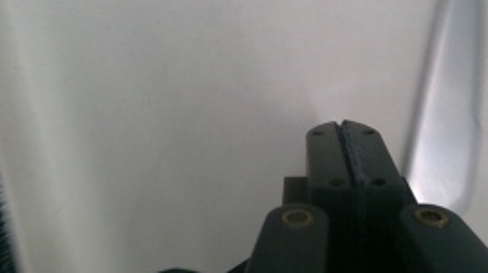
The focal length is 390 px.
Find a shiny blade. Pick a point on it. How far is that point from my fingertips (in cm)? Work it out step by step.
Where the fingertips would meet: pixel (334, 154), depth ≈ 11.2 cm
Shiny blade: pixel (443, 150), depth ≈ 12.7 cm
Forward = object depth − fingertip depth = 12.7 − 11.2 = 1.5 cm
Right of the fingertips ≈ 3.7 cm
Down from the fingertips ≈ 0.0 cm
Distance = √(forward² + right² + down²) = √(1.5² + 3.7² + 0.0²) = 4.0 cm
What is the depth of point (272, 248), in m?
0.062
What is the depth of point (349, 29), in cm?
13.4
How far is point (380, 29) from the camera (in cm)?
13.3
